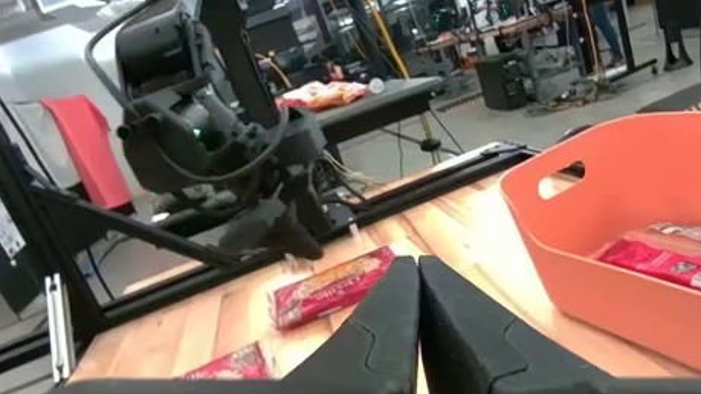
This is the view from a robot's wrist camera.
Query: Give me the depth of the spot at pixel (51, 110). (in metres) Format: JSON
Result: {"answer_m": 3.799}
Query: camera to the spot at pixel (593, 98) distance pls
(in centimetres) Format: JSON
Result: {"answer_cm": 381.8}
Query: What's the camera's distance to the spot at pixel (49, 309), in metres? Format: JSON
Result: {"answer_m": 0.687}
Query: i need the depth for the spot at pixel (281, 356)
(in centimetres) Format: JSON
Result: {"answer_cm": 50.6}
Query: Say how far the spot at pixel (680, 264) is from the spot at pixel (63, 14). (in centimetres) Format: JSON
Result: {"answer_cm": 448.8}
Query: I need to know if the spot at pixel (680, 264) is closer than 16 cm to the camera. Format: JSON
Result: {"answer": false}
